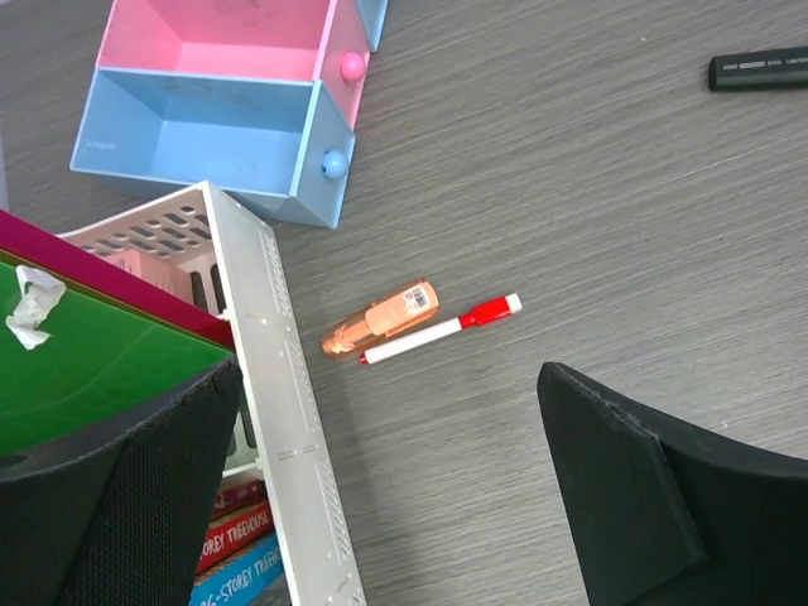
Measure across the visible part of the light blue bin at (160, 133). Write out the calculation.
True span ≈ 18.6 cm
Edges: (84, 117), (350, 158)
Span in pixels = sqrt((350 - 84)^2 + (158 - 117)^2) = 269 px
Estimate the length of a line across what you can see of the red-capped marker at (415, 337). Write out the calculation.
True span ≈ 11.1 cm
Edges: (360, 357), (519, 301)
Span in pixels = sqrt((519 - 360)^2 + (357 - 301)^2) = 169 px
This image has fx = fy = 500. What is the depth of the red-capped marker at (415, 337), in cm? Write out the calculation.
Depth = focal length * true span / span in pixels = 500 * 11.1 / 169 = 32.8 cm
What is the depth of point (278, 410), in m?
0.280
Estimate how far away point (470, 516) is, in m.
0.311
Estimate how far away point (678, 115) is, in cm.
33.4
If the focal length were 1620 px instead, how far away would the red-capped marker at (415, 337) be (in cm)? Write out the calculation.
Depth = focal length * true span / span in pixels = 1620 * 11.1 / 169 = 106.4 cm
